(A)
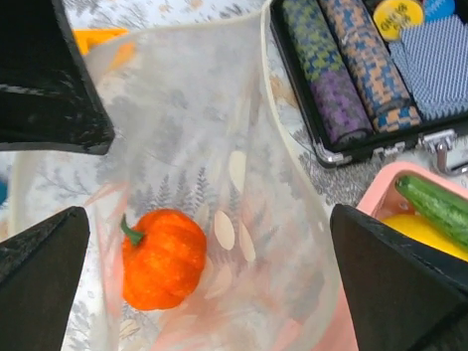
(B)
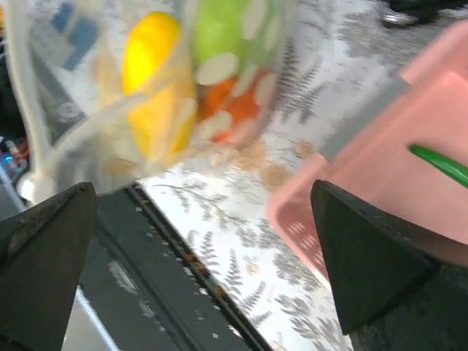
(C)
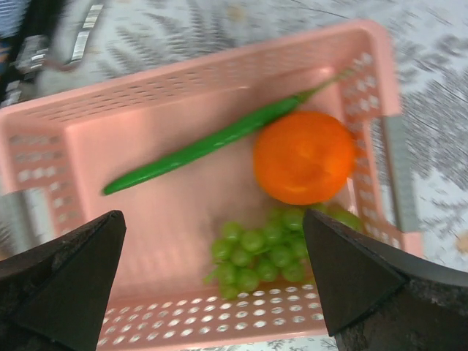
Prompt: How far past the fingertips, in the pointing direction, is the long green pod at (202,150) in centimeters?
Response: about 12.5 centimeters

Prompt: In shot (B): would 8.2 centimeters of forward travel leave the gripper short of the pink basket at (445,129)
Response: yes

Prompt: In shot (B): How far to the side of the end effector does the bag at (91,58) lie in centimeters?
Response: left: 14.4 centimeters

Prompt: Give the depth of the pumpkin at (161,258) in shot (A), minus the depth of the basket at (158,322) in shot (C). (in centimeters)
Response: 5.8 centimeters

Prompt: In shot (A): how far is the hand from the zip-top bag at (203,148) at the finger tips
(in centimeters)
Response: about 30.1 centimeters

